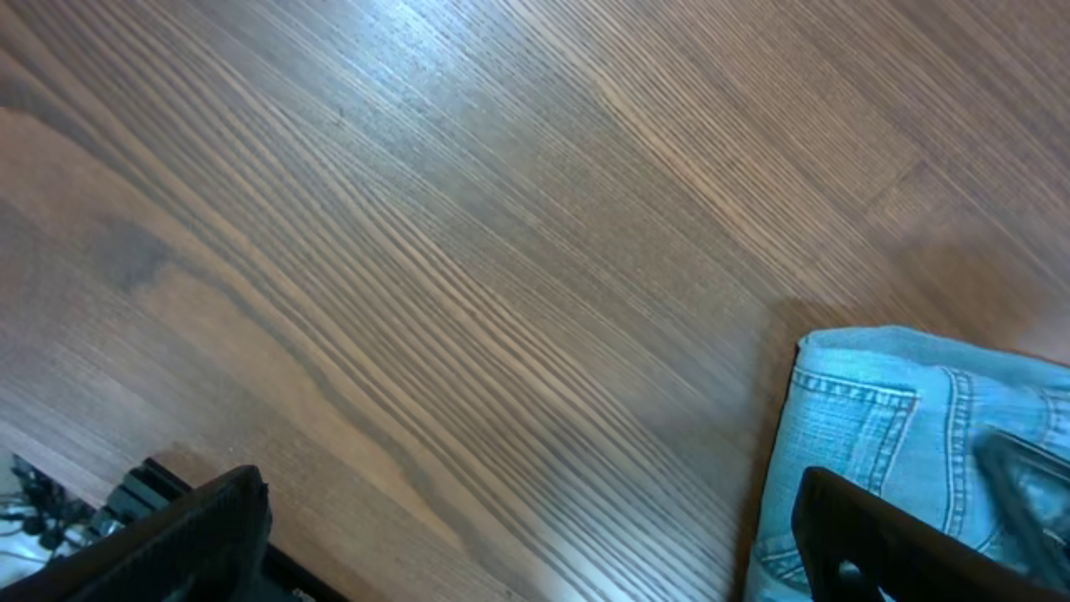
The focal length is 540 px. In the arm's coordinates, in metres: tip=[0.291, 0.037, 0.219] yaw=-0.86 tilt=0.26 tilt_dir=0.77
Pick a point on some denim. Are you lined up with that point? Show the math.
Denim: pixel (900, 392)
Going straight down, the gripper lands at: (540, 283)
Offset right in the image ≈ 0.192 m
Offset up in the image ≈ -0.049 m
Image right, in the arm's axes = (cos(yaw), sin(yaw)) = (cos(-0.86), sin(-0.86)) = (0.652, -0.758)
Image up, in the arm's axes = (-sin(yaw), cos(yaw)) = (0.758, 0.652)
Move = offset right × image right + offset up × image up = 0.192 × (0.652, -0.758) + (-0.049) × (0.758, 0.652) = (0.088, -0.177) m
New position = tip + move = (0.291, 0.037) + (0.088, -0.177) = (0.379, -0.140) m
Distance to move = √(0.088² + (-0.177)²) = 0.198 m
Lined up (within 0.02 m)? 0.198 ≥ 0.02, so no
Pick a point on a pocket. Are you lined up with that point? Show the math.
Pocket: pixel (845, 417)
Going straight down, the gripper lands at: (540, 283)
Offset right in the image ≈ 0.167 m
Offset up in the image ≈ -0.066 m
Image right, in the arm's axes = (cos(yaw), sin(yaw)) = (cos(-0.86), sin(-0.86)) = (0.652, -0.758)
Image up, in the arm's axes = (-sin(yaw), cos(yaw)) = (0.758, 0.652)
Move = offset right × image right + offset up × image up = 0.167 × (0.652, -0.758) + (-0.066) × (0.758, 0.652) = (0.059, -0.170) m
New position = tip + move = (0.291, 0.037) + (0.059, -0.170) = (0.350, -0.133) m
Distance to move = √(0.059² + (-0.170)²) = 0.180 m
Lined up (within 0.02 m)? 0.180 ≥ 0.02, so no
